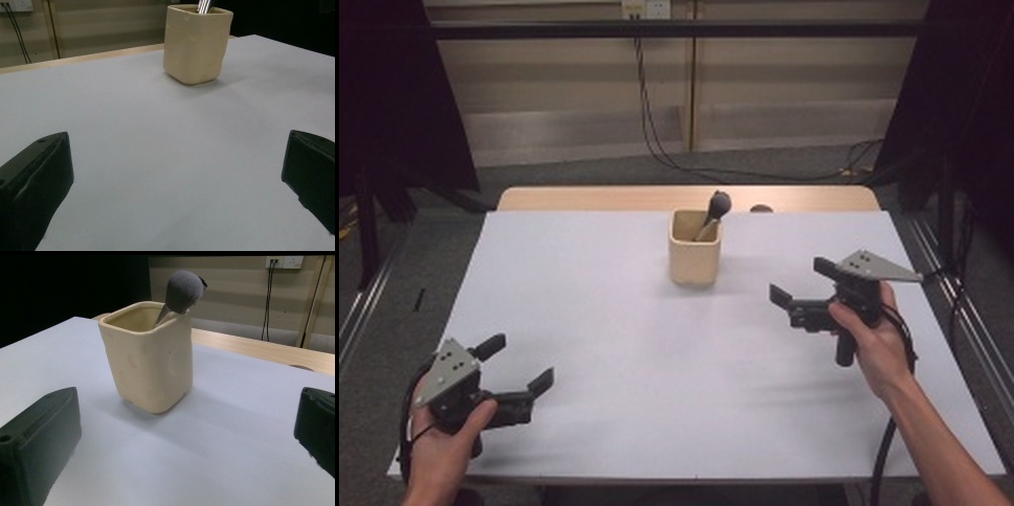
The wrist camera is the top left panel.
Operator: What is the depth value of pixel 156,26? A rough figure will do.
Robot: Looks like 181 cm.
Operator: What's the distance to the cup @ 197,43 from the camera position? A rough figure will do.
Robot: 33 cm, roughly.
Operator: Which one is deeper in the image, pixel 73,49 or pixel 100,204?
Robot: Pixel 73,49, by depth.
Operator: Where along the depth axis is pixel 162,132, counting from the camera? A rough figure will do.
Robot: 27 cm from the camera.
Operator: Depth estimate for pixel 186,232, please. A rough figure will do.
Robot: 17 cm or so.
Operator: What distance is there between the cup @ 197,43 and pixel 73,49? A rough figure will do.
Robot: About 137 cm apart.
Operator: Tell me the distance from the camera to pixel 225,157. A rough figure will do.
Robot: The camera is 24 cm from pixel 225,157.
Operator: Give me the range from the camera to pixel 113,120. A rough figure will do.
Robot: Estimated at 28 cm.
